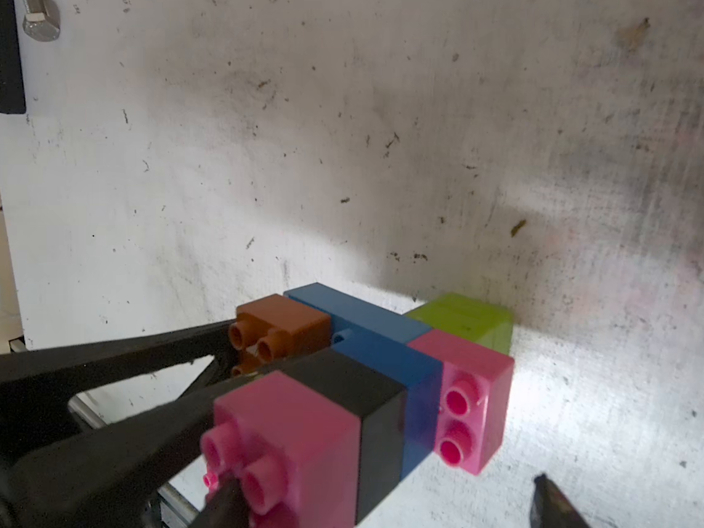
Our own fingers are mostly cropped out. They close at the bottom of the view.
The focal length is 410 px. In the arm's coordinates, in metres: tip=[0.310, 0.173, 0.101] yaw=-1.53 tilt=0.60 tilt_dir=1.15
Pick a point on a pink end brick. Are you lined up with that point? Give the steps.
Pink end brick: at (478, 370)
Going straight down, the gripper lands at: (467, 414)
Error right in the image ≈ 0.002 m
Error up in the image ≈ 0.013 m
Image right, in the arm's axes = (cos(yaw), sin(yaw)) = (cos(-1.53), sin(-1.53)) = (0.041, -0.999)
Image up, in the arm's axes = (-sin(yaw), cos(yaw)) = (0.999, 0.041)
Move = error right × image right + error up × image up = 0.002 × (0.041, -0.999) + 0.013 × (0.999, 0.041) = (0.013, -0.001) m
Target = tip + move = (0.310, 0.173) + (0.013, -0.001) = (0.323, 0.172) m
Length of the move = √(0.013² + (-0.001)²) = 0.013 m
Lined up (within 0.02 m)? 0.013 < 0.02, so yes
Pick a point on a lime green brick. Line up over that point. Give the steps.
Lime green brick: at (478, 321)
Going straight down, the gripper lands at: (467, 414)
Error right in the image ≈ -0.011 m, ignoring height (the point only appears right of the landing spot because of the viewpoint)
Error up in the image ≈ 0.016 m
Image right, in the arm's axes = (cos(yaw), sin(yaw)) = (cos(-1.53), sin(-1.53)) = (0.041, -0.999)
Image up, in the arm's axes = (-sin(yaw), cos(yaw)) = (0.999, 0.041)
Move = error right × image right + error up × image up = -0.011 × (0.041, -0.999) + 0.016 × (0.999, 0.041) = (0.016, 0.012) m
Target = tip + move = (0.310, 0.173) + (0.016, 0.012) = (0.326, 0.185) m
Length of the move = √(0.016² + 0.012²) = 0.02000 m
Lined up already (within 0.02 m)? 0.02000 ≥ 0.02, so no
